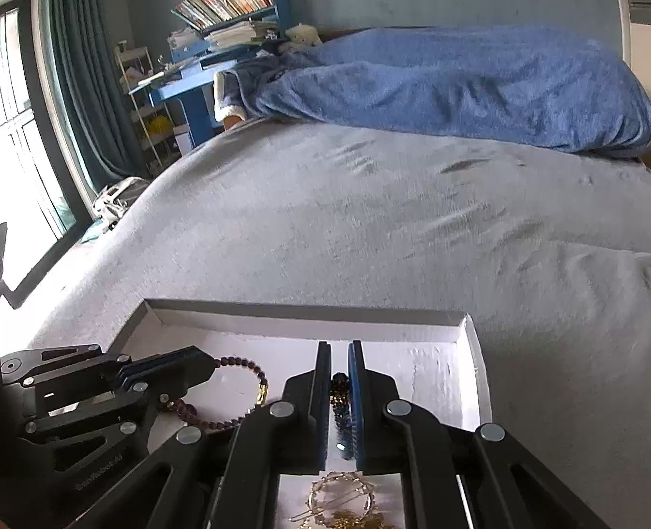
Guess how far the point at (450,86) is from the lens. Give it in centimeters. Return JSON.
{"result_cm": 64.4}
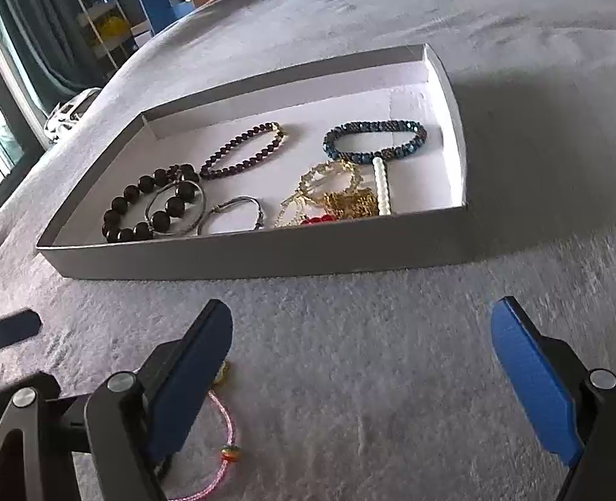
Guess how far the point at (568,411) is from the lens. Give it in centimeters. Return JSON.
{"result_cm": 5.9}
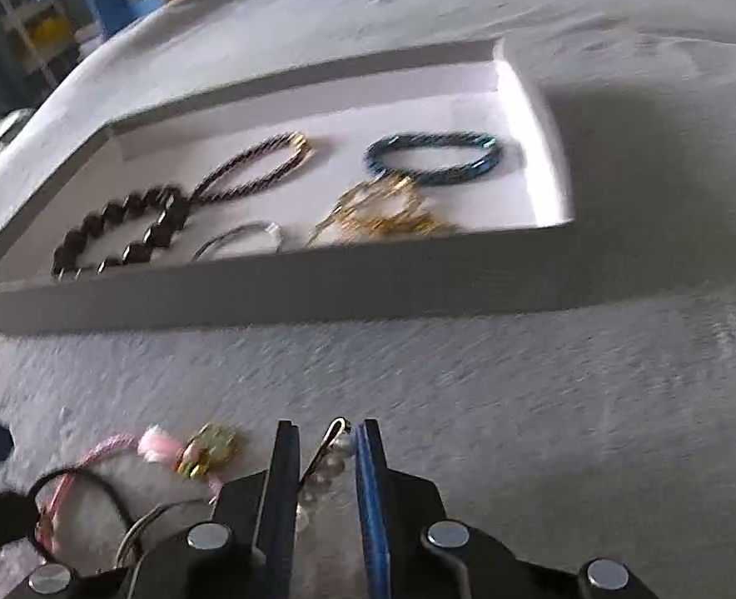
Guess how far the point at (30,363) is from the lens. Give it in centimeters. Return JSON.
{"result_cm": 21.0}
